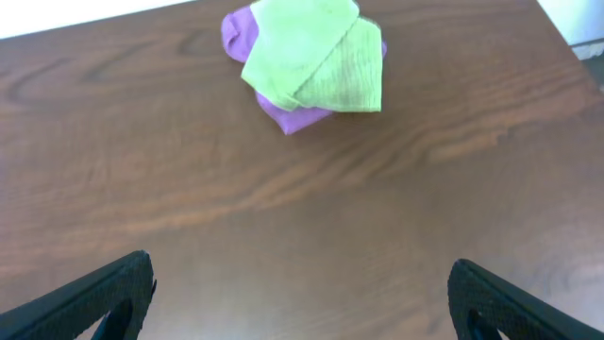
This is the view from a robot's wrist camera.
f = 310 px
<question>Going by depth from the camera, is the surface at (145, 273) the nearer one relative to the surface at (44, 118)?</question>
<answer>Yes.</answer>
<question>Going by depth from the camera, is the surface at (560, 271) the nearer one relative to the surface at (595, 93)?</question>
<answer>Yes.</answer>
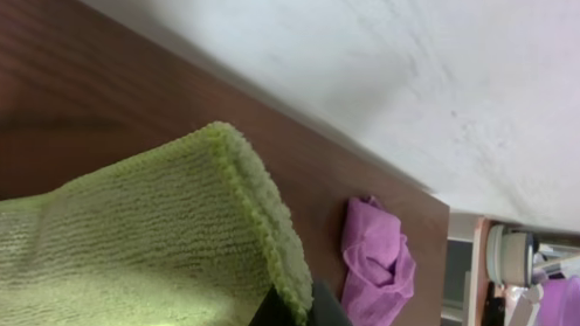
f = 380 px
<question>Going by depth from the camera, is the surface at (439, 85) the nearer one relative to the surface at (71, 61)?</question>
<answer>No.</answer>
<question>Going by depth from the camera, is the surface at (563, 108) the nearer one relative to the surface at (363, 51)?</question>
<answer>No.</answer>
